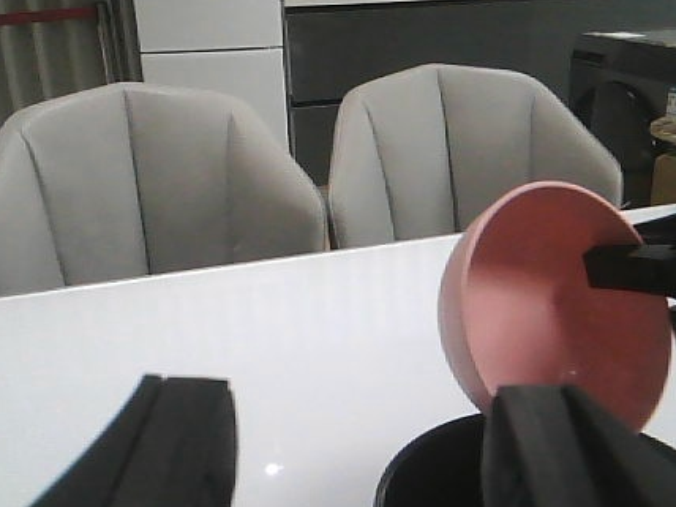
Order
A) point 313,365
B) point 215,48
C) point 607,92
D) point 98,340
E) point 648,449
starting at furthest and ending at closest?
1. point 215,48
2. point 607,92
3. point 98,340
4. point 313,365
5. point 648,449

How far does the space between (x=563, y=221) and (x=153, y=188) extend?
2.799ft

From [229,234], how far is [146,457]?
1084 millimetres

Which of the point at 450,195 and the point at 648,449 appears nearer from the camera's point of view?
the point at 648,449

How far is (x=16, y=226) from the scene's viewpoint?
103.5 centimetres

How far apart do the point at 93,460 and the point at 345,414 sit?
1.741ft

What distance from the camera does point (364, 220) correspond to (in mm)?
1169

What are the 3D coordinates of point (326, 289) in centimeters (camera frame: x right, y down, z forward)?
(-1.3, 3.9, 83.7)

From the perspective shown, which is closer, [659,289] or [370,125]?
[659,289]

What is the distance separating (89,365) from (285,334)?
0.582 feet

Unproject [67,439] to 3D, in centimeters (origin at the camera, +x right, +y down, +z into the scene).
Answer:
(-20.4, 14.1, 59.5)

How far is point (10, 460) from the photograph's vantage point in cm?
57.3

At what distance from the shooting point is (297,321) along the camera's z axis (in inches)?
30.18

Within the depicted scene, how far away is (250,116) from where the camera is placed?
3.874 ft

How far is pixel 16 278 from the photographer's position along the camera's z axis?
102.5 cm

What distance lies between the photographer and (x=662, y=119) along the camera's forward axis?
6.409 ft

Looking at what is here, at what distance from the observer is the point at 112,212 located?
1.139m

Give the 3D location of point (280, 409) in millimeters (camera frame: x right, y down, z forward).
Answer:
(-46, 124, 619)

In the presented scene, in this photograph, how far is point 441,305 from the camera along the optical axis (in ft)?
1.222

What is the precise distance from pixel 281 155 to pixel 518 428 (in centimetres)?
106.7

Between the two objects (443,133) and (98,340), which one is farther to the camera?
(443,133)

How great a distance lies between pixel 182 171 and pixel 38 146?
7.73 inches

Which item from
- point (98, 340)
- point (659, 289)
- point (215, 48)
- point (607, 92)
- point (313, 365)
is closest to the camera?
point (659, 289)
